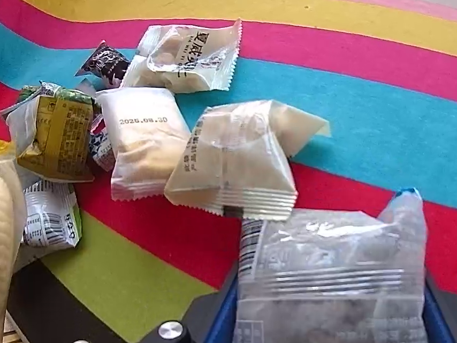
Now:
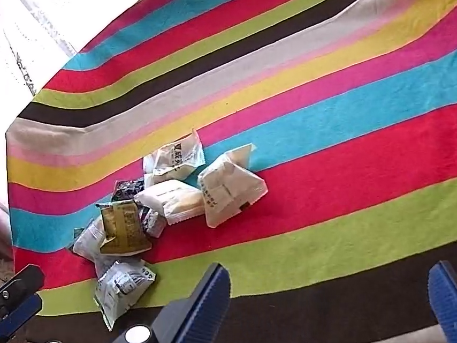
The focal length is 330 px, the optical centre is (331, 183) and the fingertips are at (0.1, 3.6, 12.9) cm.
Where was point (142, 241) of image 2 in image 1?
[81, 172]
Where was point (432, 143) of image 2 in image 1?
out of view
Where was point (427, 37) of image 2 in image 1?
out of view
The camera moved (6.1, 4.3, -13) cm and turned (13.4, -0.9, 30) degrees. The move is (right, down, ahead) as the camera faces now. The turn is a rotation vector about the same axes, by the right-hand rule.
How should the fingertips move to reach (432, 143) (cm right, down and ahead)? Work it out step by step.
Match in image 1: out of view, so can't triangulate
Estimated depth ≈ 22.9 cm
Right of the camera ≈ 7.3 cm
Down from the camera ≈ -2.9 cm
From the fingertips = (right, down, depth) - fingertips = (7.3, -2.9, 22.9) - (0.1, 3.6, 12.9) = (7.2, -6.5, 10.0) cm
If I closed now, would that point be between the fingertips? no
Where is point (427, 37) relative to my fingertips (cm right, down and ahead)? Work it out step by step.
Match in image 1: out of view, so can't triangulate
Estimated depth ≈ 30.0 cm
Right of the camera ≈ 9.8 cm
Down from the camera ≈ -14.8 cm
From the fingertips = (right, down, depth) - fingertips = (9.8, -14.8, 30.0) - (0.1, 3.6, 12.9) = (9.7, -18.4, 17.1) cm
If I closed now, would that point be between the fingertips? no
